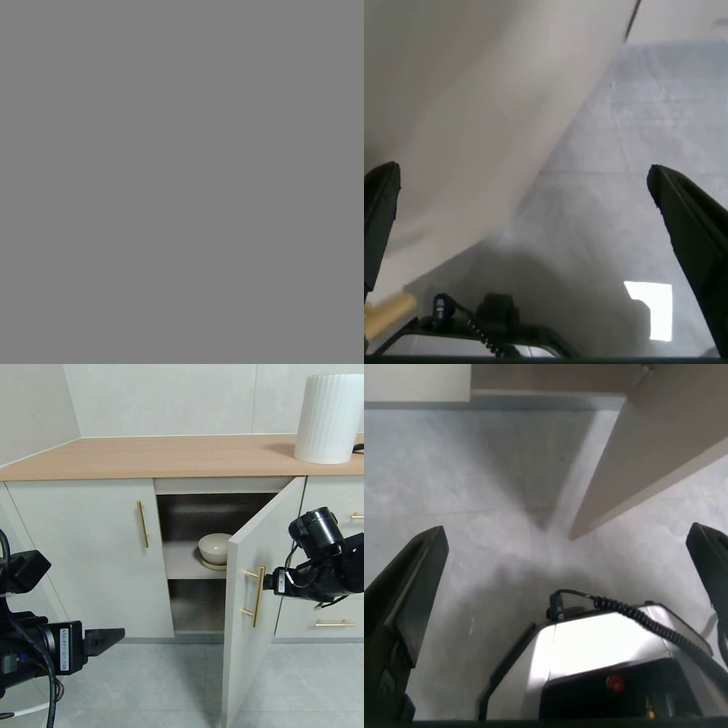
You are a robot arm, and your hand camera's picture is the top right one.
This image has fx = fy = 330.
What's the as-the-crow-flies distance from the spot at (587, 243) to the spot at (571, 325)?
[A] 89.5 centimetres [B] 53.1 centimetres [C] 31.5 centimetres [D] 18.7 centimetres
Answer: [D]
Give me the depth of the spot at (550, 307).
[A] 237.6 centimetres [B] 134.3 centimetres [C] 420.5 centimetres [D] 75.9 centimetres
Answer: [D]
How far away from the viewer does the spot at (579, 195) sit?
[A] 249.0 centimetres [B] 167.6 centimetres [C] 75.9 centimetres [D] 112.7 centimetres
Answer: [C]
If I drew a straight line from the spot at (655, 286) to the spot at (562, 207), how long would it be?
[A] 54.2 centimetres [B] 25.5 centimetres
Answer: [B]
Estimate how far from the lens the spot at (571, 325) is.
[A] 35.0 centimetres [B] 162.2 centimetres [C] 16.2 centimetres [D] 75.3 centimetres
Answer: [D]
